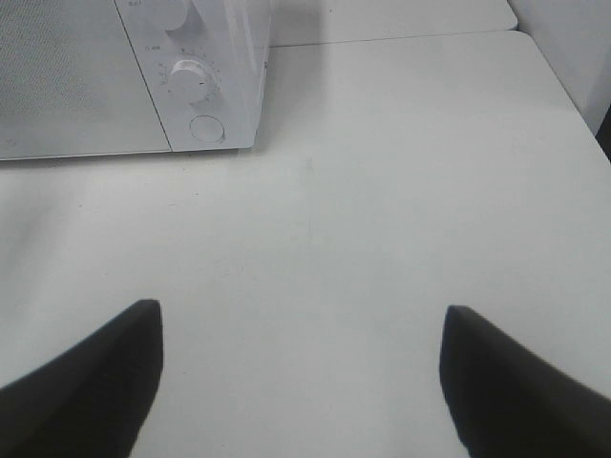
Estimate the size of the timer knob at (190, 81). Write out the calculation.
Actual size ≈ 3.9 cm
Endpoints: (177, 97), (205, 65)
Size in pixels = √((205 - 177)² + (97 - 65)²) = 43 px
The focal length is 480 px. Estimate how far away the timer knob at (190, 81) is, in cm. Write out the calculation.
Distance = focal length · actual size / size in pixels = 480 · 3.9 / 43 = 43.5 cm
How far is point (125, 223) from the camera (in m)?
0.476
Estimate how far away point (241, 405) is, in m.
0.348
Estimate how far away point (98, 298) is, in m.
0.420
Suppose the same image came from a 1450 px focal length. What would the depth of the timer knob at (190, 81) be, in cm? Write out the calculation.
Distance = focal length · actual size / size in pixels = 1450 · 3.9 / 43 = 131.5 cm
